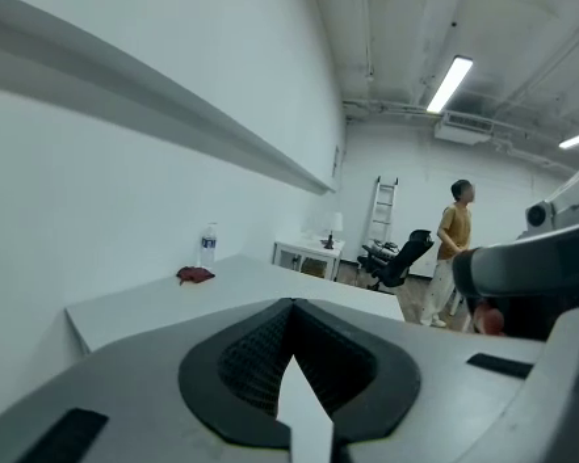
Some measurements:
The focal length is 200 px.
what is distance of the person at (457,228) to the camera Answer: Estimated at 1616 millimetres.
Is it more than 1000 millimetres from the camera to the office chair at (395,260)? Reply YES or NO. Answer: YES
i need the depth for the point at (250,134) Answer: Around 828 millimetres.
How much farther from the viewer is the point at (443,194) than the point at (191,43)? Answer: 2759 millimetres more distance.
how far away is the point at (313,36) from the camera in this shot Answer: 1109 millimetres, roughly.
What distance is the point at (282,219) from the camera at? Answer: The camera is 1752 millimetres from the point at (282,219).
